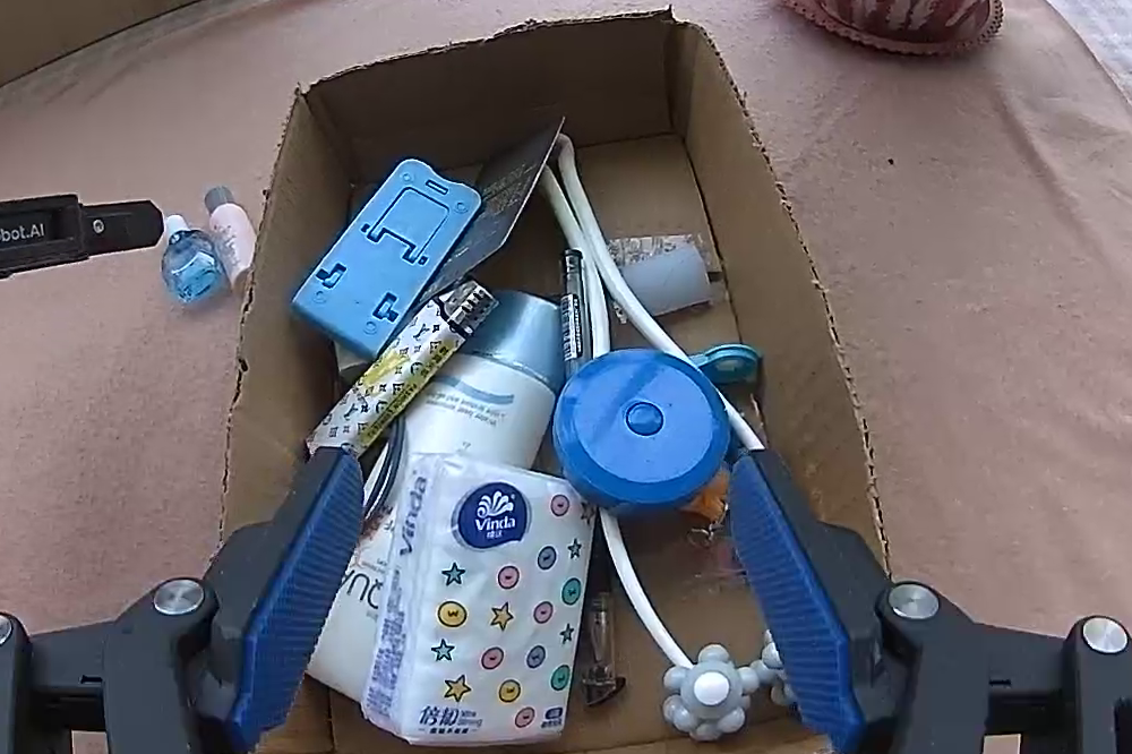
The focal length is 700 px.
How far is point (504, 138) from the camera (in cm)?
30.5
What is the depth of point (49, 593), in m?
0.225
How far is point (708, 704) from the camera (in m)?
0.139
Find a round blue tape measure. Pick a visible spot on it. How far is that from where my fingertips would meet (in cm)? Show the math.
Where the fingertips would meet: pixel (550, 473), depth ≈ 12.9 cm
Round blue tape measure: pixel (637, 425), depth ≈ 19.0 cm
Forward = object depth − fingertip depth = 19.0 − 12.9 = 6.1 cm
Right of the fingertips ≈ 2.5 cm
Down from the fingertips ≈ 0.4 cm
Distance = √(forward² + right² + down²) = √(6.1² + 2.5² + 0.4²) = 6.6 cm
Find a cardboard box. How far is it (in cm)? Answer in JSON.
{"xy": [655, 118], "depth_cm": 30.3}
